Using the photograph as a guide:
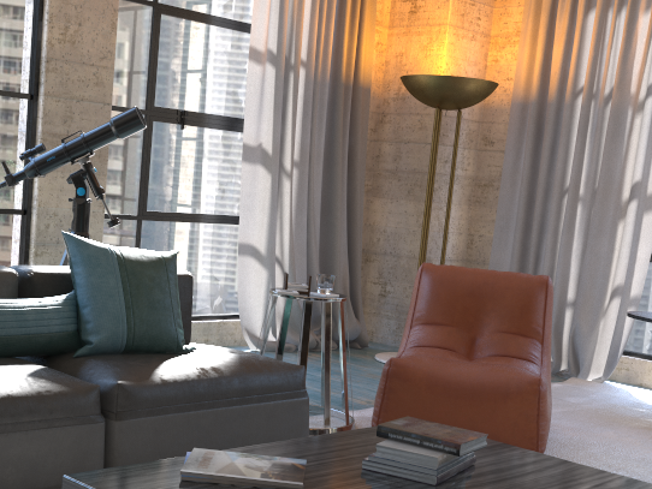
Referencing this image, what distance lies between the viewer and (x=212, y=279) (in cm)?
689

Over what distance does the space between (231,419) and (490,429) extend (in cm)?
125

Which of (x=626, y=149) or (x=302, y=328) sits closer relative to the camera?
(x=302, y=328)

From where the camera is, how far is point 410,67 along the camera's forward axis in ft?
25.1

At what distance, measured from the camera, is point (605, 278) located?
22.4 ft

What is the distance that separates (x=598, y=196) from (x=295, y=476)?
4639 mm

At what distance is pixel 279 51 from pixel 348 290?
1.65 m

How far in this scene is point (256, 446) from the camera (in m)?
3.13

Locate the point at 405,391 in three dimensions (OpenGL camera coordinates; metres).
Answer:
(0.36, -0.66, -4.77)

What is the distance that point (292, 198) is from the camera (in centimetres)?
701

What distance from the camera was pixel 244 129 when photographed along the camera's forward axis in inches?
264

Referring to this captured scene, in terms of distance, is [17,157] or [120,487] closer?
[120,487]

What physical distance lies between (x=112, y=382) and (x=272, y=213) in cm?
324

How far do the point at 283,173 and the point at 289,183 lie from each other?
0.25ft

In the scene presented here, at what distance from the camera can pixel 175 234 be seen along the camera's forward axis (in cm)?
662

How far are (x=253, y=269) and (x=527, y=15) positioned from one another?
2579mm

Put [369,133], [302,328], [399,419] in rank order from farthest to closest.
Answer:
[369,133] → [302,328] → [399,419]

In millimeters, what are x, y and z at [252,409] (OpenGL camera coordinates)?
(-290, -647, -4151)

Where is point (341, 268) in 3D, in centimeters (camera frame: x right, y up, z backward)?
(10, -17, -729)

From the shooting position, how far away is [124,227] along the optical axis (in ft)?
20.7

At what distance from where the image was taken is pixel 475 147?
25.8 feet

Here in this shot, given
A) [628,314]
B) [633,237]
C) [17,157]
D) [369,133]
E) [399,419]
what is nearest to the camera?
[399,419]

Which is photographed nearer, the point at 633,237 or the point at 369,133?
the point at 633,237
